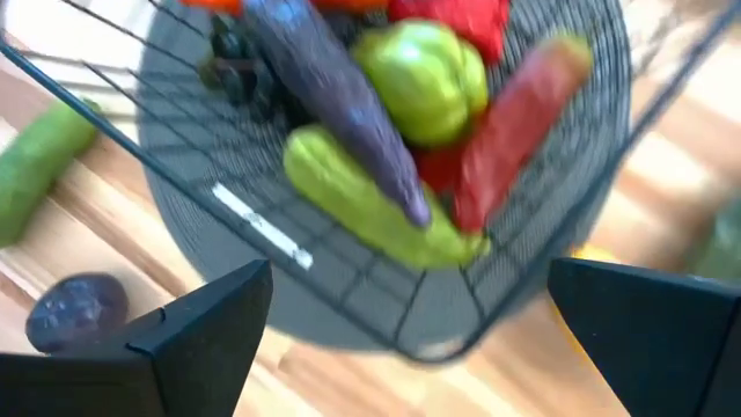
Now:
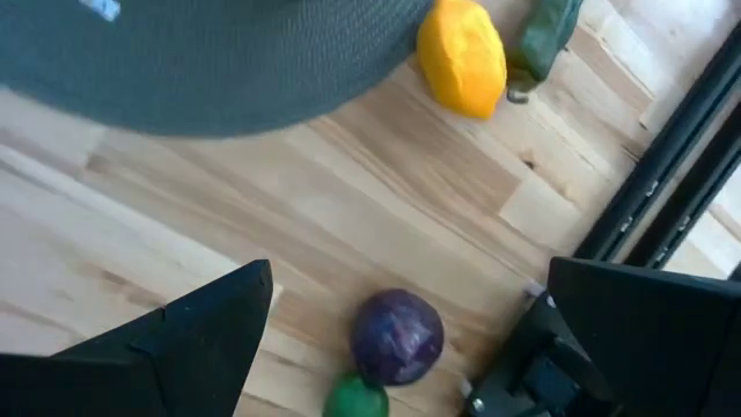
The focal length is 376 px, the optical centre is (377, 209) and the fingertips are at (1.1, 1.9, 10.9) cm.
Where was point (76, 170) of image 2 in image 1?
[272, 368]
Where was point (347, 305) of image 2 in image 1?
out of view
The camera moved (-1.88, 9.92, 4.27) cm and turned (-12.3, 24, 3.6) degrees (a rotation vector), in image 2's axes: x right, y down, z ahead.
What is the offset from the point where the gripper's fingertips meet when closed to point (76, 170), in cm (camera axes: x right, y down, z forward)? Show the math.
In image 1: (272, 368)
Lens distortion: small
Corrected for the turn = (272, 368) rotated by (12.3, -24, -3.6) degrees = (94, 316)
Disparity in y = 316 - 170 = 146 px
Pixels from centre = 316 - 209 = 107 px
Depth = (focal length · move down - pixels from centre · move ahead) / disparity = (376 · 9.92 - 107 · 4.27) / 146 = (3729.92 - 456.89) / 146 = 3273.03 / 146 = 22.4 cm
Right of the camera ≈ -18.2 cm
Down from the camera ≈ -2.3 cm
From the fingertips = (right, down, depth) - fingertips = (-18.2, -2.3, 22.4) - (1.1, 1.9, 10.9) = (-19.3, -4.2, 11.5) cm
If I closed now, would that point be between the fingertips? no
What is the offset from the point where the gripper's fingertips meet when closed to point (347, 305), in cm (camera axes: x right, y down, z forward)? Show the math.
In image 1: out of view, so can't triangulate
Depth by eye ≈ 28.8 cm
Right of the camera = (x - centre x) · depth / focal length = (347 - 377) · 28.8 / 376 = -2.3 cm
Down from the camera = (y - centre y) · depth / focal length = (305 - 209) · 28.8 / 376 = 7.4 cm
From the fingertips = (right, down, depth) - fingertips = (-2.3, 7.4, 28.8) - (1.1, 1.9, 10.9) = (-3.4, 5.5, 17.9) cm
If I closed now, would that point be between the fingertips? no
